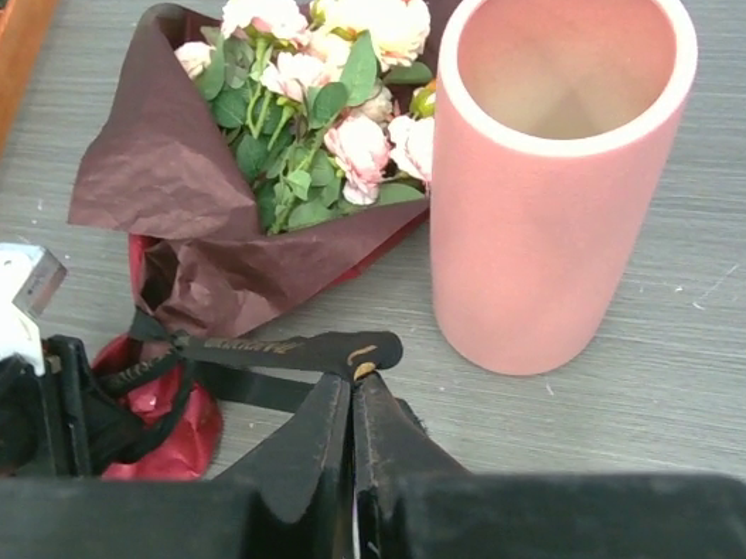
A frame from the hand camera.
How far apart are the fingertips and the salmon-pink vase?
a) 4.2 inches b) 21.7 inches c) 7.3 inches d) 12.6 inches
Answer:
c
